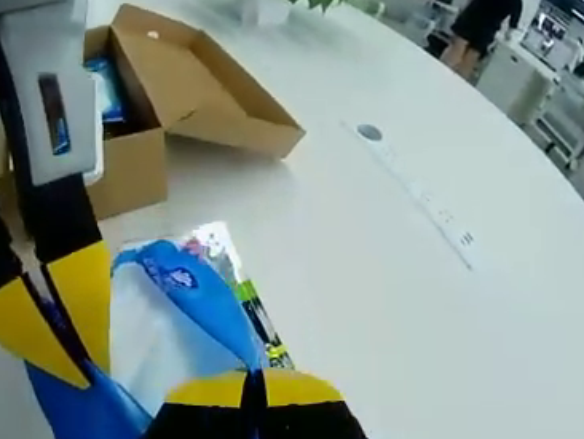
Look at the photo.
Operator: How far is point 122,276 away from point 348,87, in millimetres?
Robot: about 553 millimetres
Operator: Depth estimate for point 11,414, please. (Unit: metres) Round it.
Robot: about 0.15 metres
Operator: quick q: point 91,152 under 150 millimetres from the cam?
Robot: yes
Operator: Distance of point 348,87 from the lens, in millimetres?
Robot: about 578 millimetres
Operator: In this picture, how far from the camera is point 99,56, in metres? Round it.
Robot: about 0.40 metres
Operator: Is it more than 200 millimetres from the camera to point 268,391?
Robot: no
